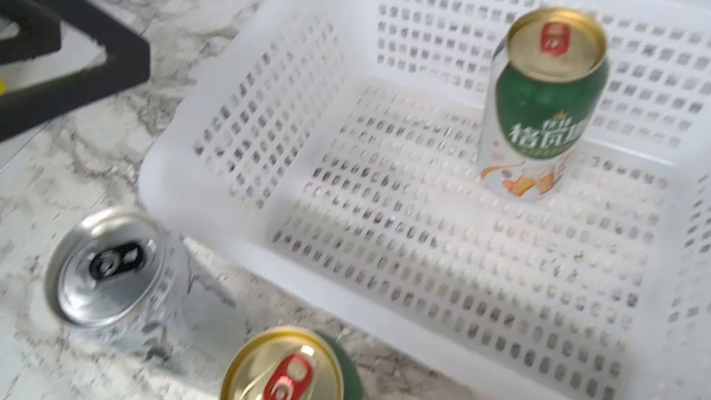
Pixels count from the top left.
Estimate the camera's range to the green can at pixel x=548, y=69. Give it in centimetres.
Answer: 23.9
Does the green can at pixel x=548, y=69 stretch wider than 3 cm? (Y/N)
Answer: Y
